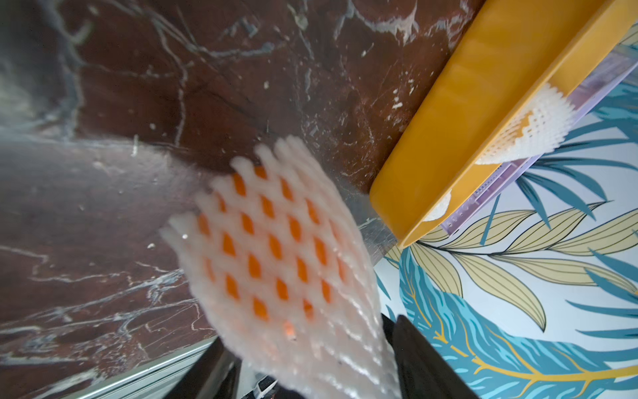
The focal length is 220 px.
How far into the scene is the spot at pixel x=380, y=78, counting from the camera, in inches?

Approximately 5.8 in.

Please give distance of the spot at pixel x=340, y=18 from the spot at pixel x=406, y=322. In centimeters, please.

Approximately 12.7 cm.

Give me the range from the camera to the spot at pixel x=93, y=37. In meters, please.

Approximately 0.064 m.

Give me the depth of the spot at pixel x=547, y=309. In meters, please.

Approximately 0.500 m.

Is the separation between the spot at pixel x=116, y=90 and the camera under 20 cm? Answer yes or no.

Yes.

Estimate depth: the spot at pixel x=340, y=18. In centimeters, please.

Approximately 10.4 cm.

